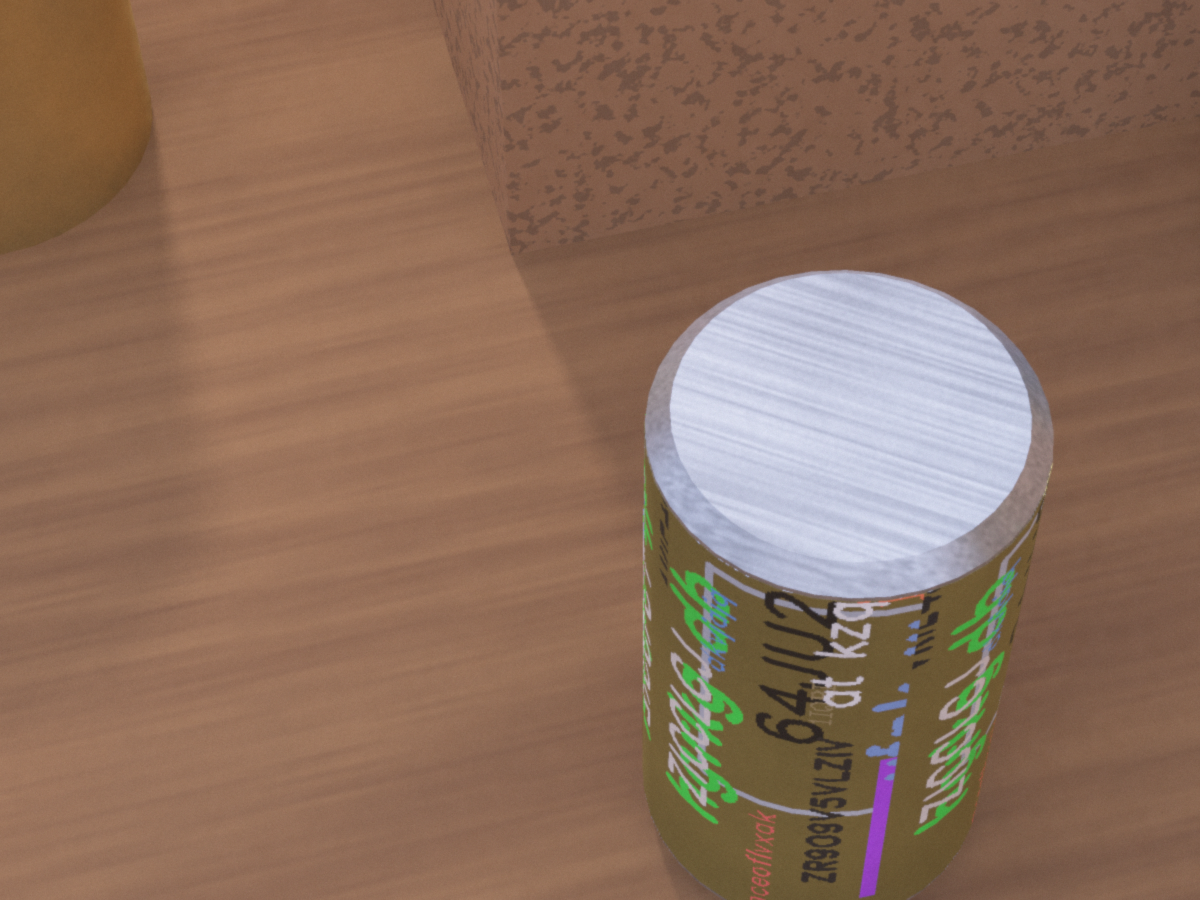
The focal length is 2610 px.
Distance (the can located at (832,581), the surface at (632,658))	137mm
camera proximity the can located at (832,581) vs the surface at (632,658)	The can located at (832,581)
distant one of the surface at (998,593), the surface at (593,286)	The surface at (593,286)
